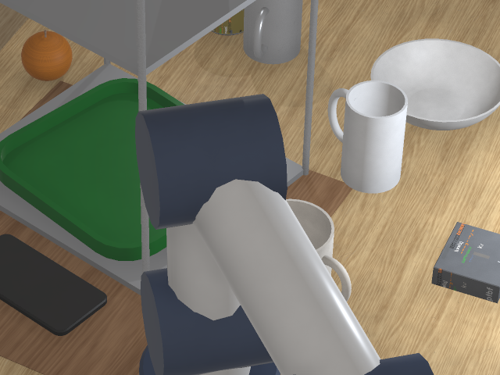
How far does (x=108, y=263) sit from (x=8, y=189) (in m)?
0.171

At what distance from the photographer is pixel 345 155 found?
6.885 ft

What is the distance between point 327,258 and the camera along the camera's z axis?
1905mm

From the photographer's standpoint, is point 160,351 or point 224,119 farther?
point 160,351

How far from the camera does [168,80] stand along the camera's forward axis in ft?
7.432

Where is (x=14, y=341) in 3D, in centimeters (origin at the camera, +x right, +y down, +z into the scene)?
(-24.7, 16.1, 191.6)

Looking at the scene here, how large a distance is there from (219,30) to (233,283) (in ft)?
2.440

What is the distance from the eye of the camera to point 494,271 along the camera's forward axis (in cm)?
197.7

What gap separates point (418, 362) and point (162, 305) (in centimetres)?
26.8

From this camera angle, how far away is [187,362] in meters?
1.757

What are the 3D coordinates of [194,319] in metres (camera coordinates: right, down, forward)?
(-0.053, 0.126, 1.746)

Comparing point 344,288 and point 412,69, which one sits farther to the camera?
point 412,69

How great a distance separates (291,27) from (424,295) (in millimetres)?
447

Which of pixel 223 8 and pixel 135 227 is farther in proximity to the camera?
pixel 135 227

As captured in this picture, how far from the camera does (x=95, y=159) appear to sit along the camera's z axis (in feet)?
6.977

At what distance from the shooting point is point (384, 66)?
7.360ft

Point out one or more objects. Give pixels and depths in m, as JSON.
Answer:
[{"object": "phone", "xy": [44, 288], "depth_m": 1.965}]

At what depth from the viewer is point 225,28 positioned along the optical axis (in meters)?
2.327
